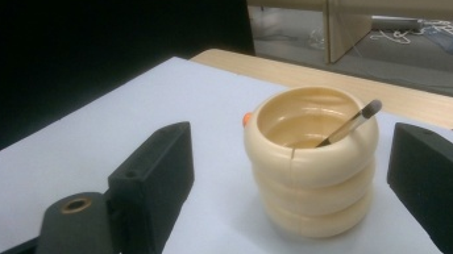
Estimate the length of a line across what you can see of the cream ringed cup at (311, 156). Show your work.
True size ≈ 12.7 cm
Edges: (311, 87), (311, 237)
Size in pixels = 237 − 87 = 150 px
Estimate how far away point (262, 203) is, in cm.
26.5
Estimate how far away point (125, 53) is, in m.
1.221
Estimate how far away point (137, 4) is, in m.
1.202
